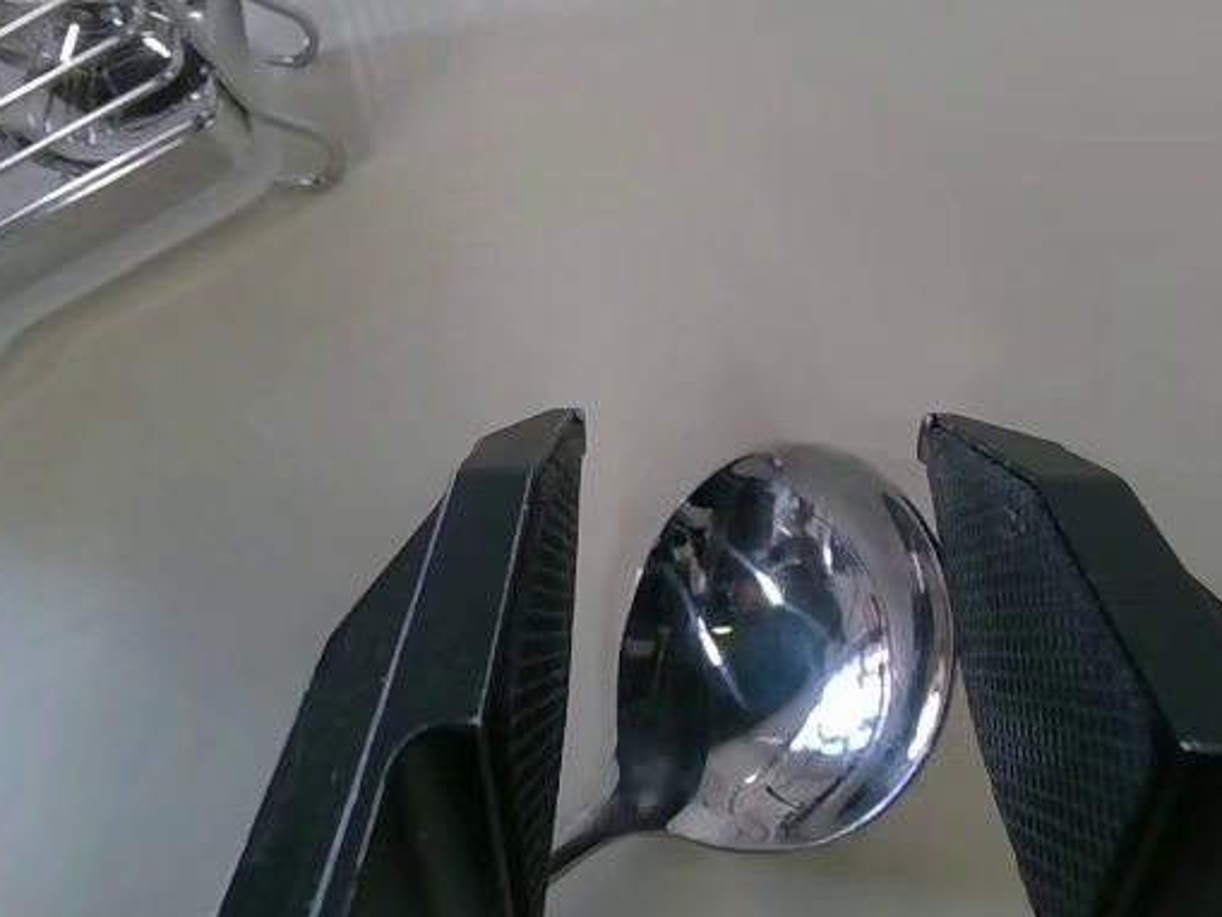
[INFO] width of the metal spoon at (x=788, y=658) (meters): 0.04
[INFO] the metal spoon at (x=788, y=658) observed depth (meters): 0.11
